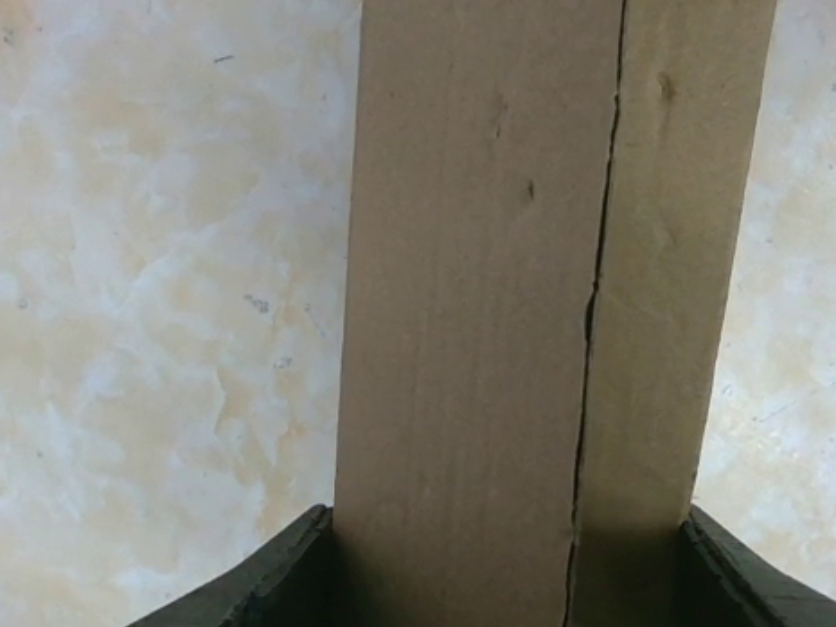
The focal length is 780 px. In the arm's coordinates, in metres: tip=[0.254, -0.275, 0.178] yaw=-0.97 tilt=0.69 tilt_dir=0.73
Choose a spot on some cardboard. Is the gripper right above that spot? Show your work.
Cardboard: pixel (547, 211)
Going straight down, the gripper lands at: (505, 526)
Offset right in the image ≈ 0.009 m
Offset up in the image ≈ 0.056 m
Image right, in the arm's axes = (cos(yaw), sin(yaw)) = (cos(-0.97), sin(-0.97)) = (0.565, -0.825)
Image up, in the arm's axes = (-sin(yaw), cos(yaw)) = (0.825, 0.565)
Move = offset right × image right + offset up × image up = 0.009 × (0.565, -0.825) + 0.056 × (0.825, 0.565) = (0.051, 0.024) m
Goal = tip + move = (0.254, -0.275) + (0.051, 0.024) = (0.305, -0.251) m
Length of the move = √(0.051² + 0.024²) = 0.056 m
Lined up (within 0.02 m)? 0.056 ≥ 0.02, so no
